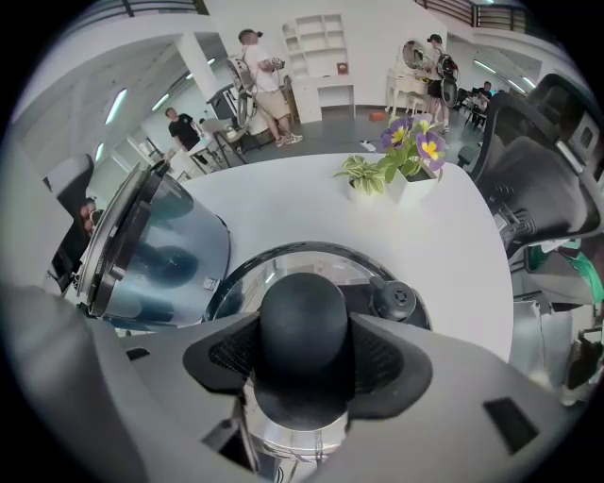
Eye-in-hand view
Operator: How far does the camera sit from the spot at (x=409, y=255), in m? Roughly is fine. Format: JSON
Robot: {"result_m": 0.18}
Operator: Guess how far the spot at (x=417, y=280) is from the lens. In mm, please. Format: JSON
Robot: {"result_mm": 168}
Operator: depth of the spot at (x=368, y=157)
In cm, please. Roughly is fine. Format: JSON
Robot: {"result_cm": 30}
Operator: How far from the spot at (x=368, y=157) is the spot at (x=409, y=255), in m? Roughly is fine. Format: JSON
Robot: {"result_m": 0.25}
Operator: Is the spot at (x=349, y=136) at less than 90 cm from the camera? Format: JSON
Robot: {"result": false}
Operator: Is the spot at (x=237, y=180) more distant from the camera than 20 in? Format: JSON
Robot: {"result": false}
